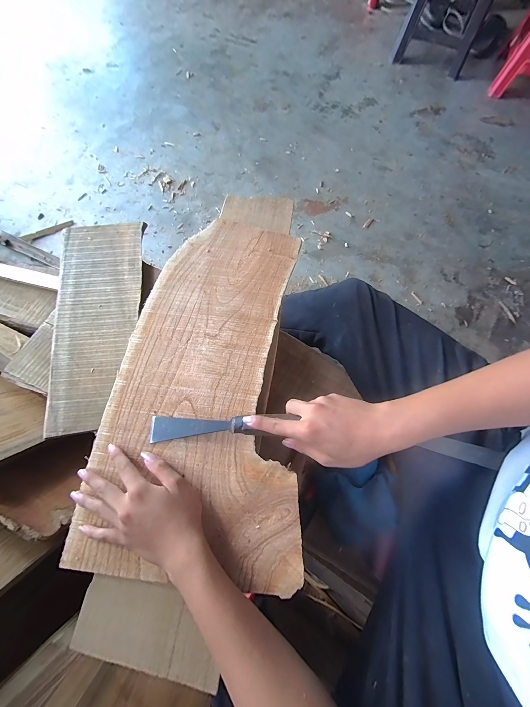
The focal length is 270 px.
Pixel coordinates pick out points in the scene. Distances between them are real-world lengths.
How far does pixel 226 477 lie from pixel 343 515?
8.49 inches

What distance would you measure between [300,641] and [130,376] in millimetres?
624

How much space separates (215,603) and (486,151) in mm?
1765

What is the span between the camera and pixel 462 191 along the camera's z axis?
111.5 centimetres

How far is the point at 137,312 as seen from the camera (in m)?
0.576

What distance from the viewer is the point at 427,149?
1177 millimetres

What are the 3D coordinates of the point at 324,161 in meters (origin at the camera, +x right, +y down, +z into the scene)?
(0.259, -0.832, 1.160)

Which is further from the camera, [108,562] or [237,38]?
[237,38]

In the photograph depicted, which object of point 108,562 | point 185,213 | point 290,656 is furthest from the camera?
point 185,213

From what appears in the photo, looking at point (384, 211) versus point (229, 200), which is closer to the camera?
point (229, 200)

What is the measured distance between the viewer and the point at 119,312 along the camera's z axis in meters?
0.577

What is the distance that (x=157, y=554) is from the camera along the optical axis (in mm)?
304

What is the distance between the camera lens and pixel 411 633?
30.9 cm

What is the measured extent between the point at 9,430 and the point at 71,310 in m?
0.281

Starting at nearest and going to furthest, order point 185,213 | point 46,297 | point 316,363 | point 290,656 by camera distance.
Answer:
point 290,656, point 316,363, point 46,297, point 185,213

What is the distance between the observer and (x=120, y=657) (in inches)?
12.30

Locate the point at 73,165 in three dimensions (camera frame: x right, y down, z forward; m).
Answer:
(-0.902, -0.885, 1.262)

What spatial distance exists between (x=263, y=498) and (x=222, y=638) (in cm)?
13.1

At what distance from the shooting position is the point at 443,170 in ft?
3.765

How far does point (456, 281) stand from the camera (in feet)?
3.221

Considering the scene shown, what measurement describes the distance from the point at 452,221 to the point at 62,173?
1730 mm

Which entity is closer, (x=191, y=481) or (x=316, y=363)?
(x=191, y=481)

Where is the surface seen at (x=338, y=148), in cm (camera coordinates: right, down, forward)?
(32.6, -90.7, 118.6)
